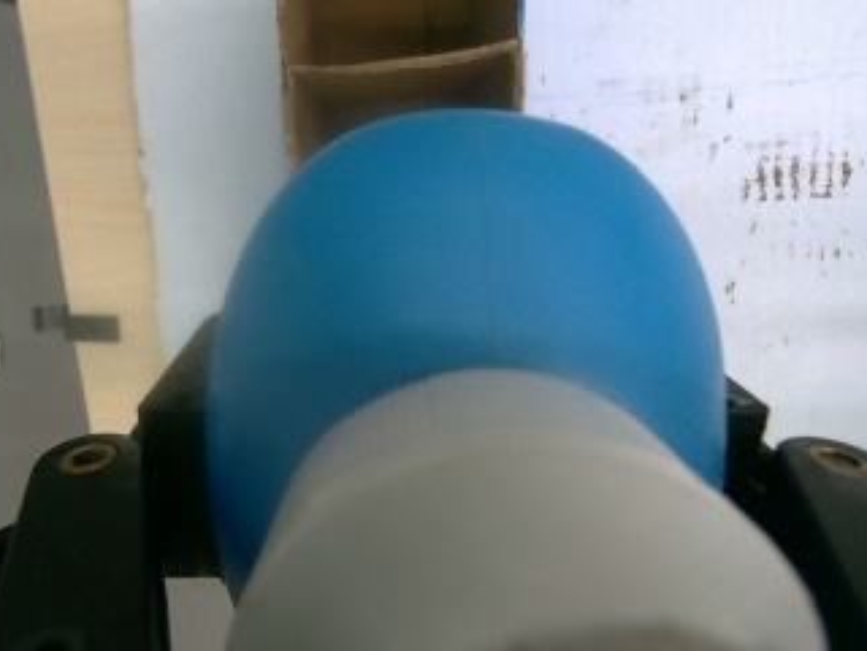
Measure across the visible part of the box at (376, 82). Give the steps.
True span ≈ 9.8 cm
Opposite edges: (285, 82), (521, 82)
Span in pixels = 521 - 285 = 236 px
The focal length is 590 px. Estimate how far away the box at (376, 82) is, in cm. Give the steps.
Distance from the camera = focal length · true span / span in pixels = 590 · 9.8 / 236 = 24.5 cm
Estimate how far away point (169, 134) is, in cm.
41.6
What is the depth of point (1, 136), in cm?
107.4
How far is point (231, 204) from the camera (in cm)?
42.5
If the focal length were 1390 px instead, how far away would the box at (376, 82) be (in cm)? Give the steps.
Distance from the camera = focal length · true span / span in pixels = 1390 · 9.8 / 236 = 57.7 cm
